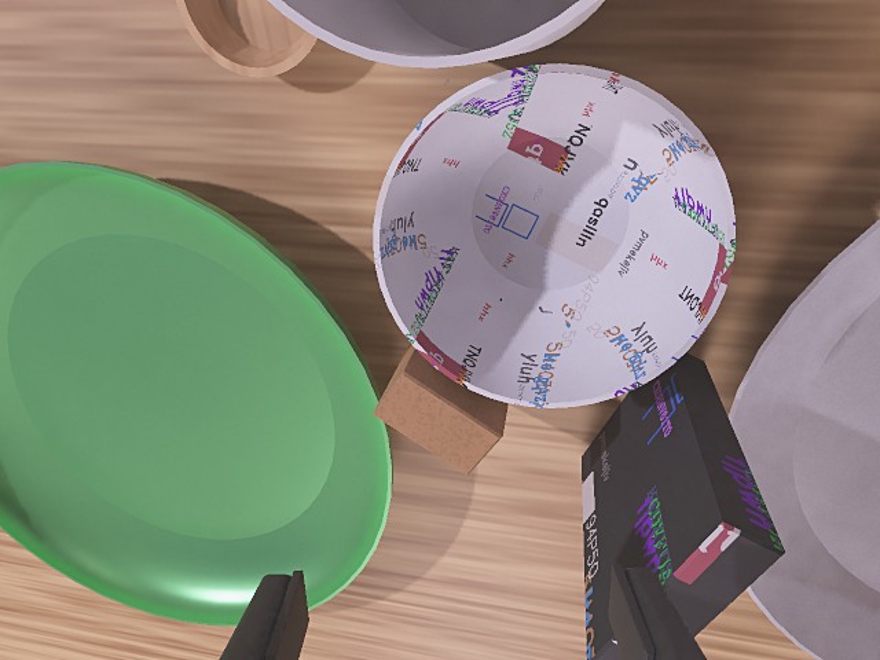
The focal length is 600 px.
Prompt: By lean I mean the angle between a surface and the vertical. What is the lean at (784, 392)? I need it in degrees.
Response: 57

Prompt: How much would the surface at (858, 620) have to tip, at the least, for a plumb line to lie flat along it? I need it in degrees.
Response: 57

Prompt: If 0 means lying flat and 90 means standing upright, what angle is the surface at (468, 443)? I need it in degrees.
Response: 0

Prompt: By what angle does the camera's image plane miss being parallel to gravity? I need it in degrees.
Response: 62

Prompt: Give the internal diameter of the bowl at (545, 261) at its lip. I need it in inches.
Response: 3.7

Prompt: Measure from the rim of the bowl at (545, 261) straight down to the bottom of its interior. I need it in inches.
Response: 1.7

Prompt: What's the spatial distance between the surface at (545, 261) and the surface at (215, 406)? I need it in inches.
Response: 6.4

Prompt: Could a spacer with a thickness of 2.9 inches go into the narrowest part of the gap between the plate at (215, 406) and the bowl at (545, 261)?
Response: no

